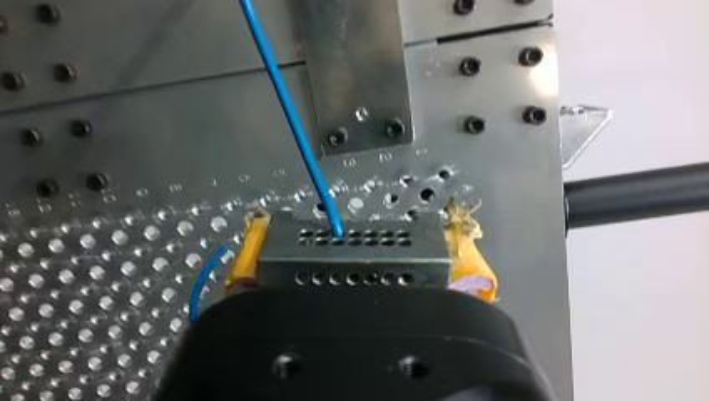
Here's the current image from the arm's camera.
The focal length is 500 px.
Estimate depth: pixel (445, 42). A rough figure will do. Approximately 28cm.
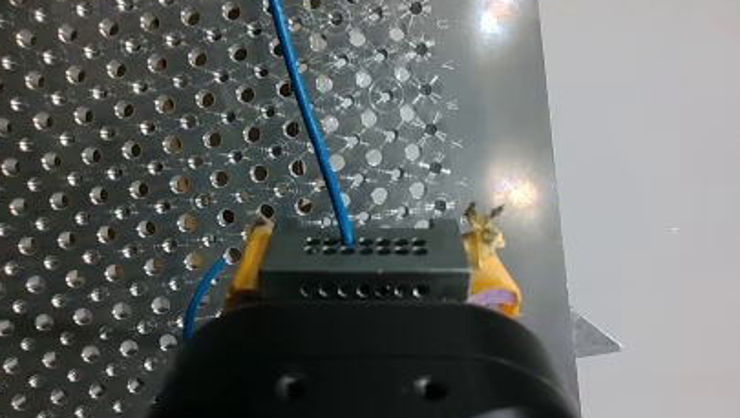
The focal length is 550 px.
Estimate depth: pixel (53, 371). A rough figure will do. Approximately 29cm.
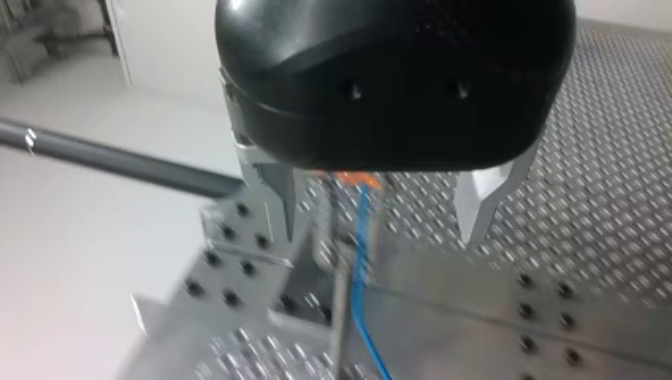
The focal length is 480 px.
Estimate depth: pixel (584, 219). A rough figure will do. Approximately 45cm.
